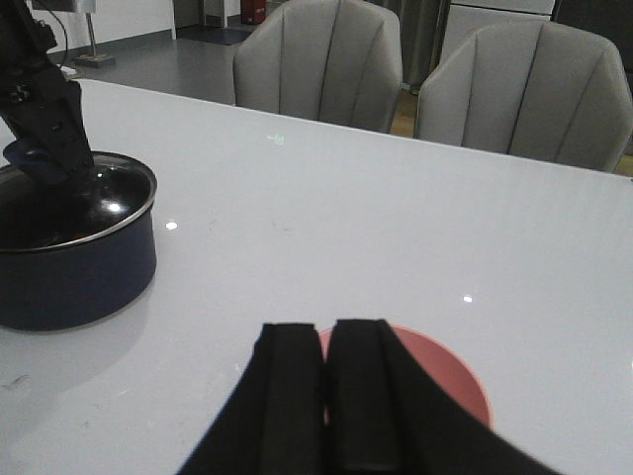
### What's the distance to the point at <512, 213> from the camera position (inches)? Just the number.
26.1

### Report the depth value at the point at <270, 101>. [inches] Just the number.
56.3

### depth check: the point at <179, 100> beyond the point at <630, 341>?
yes

### What's the length of the vector from the point at <255, 392> to the point at <630, 341> (inches)? Just the number.
19.4

